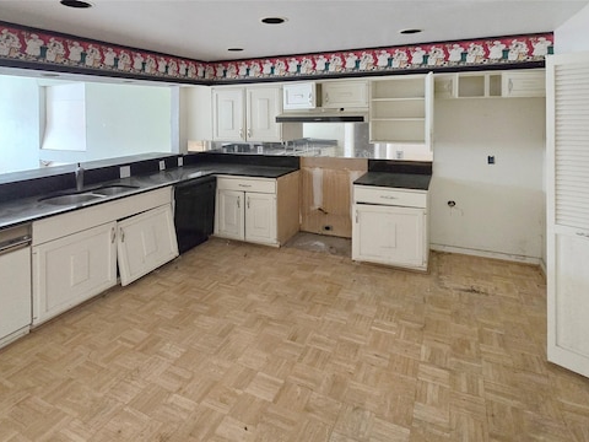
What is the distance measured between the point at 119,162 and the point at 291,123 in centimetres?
207

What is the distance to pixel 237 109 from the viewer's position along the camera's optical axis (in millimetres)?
5082

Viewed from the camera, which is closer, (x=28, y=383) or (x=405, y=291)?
(x=28, y=383)

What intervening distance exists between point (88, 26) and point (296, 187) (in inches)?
114

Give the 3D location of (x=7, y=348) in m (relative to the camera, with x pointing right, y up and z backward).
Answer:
(-1.88, -0.83, -2.55)

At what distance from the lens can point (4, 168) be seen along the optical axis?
6986mm

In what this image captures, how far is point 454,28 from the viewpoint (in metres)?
3.46

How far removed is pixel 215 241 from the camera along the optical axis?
500cm

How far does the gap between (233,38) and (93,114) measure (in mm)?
3468

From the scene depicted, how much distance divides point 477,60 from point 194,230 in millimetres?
3401

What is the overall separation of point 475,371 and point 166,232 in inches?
118

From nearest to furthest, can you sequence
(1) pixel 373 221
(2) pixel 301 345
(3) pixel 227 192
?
1. (2) pixel 301 345
2. (1) pixel 373 221
3. (3) pixel 227 192

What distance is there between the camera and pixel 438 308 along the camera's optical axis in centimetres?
330

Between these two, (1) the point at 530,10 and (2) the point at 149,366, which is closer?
(2) the point at 149,366

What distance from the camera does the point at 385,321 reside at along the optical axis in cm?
308

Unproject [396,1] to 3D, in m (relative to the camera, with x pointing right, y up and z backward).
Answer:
(0.67, 1.44, -2.67)

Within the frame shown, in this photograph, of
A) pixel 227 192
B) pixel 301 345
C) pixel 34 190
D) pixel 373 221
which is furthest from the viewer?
pixel 227 192

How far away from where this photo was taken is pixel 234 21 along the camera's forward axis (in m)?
3.10

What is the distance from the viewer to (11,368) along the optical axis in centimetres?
235

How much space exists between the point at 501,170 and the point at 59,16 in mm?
4202

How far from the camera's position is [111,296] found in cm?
340

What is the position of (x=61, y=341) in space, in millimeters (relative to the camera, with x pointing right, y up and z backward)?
(-1584, -823, -2666)
